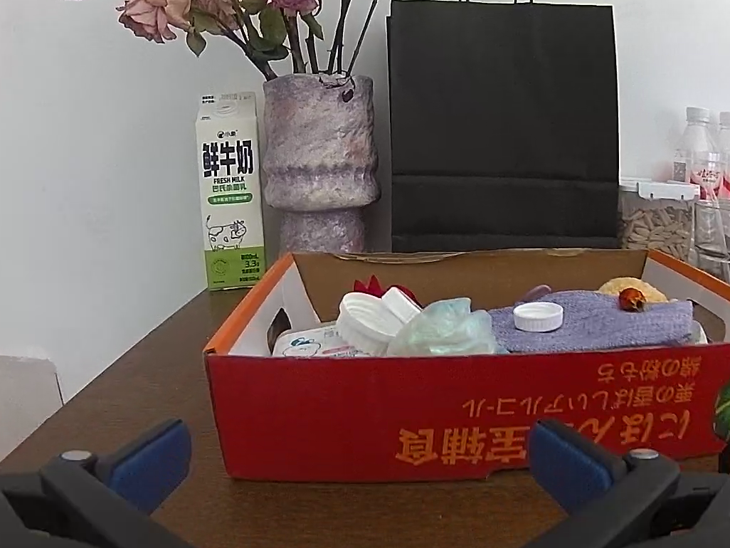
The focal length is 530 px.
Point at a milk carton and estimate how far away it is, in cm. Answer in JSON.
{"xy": [228, 186], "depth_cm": 58.7}
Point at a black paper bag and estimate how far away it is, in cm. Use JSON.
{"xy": [501, 96], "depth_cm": 52.7}
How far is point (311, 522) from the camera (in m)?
0.22
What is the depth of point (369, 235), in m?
0.64
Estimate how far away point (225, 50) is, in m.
0.64
